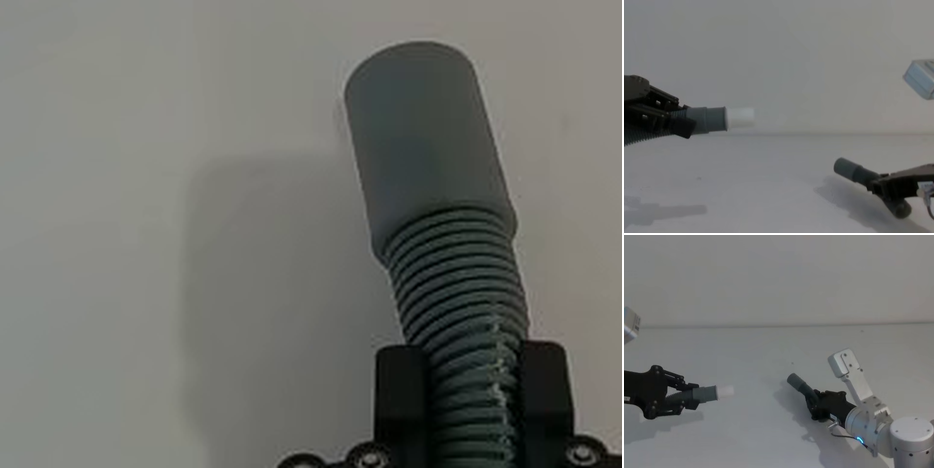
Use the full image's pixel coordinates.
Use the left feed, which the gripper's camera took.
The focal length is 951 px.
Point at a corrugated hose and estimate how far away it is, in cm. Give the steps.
Pixel: (476, 307)
Opposite edges: (398, 316), (524, 295)
Apparent size = √((524 − 398)² + (316 − 295)²) = 128 px
Real size ≈ 2.4 cm
Depth = focal length × real size ÷ apparent size = 951 × 2.4 ÷ 128 = 17.8 cm
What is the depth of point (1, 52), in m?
0.221
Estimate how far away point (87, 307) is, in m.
0.190
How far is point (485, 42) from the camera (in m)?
0.224
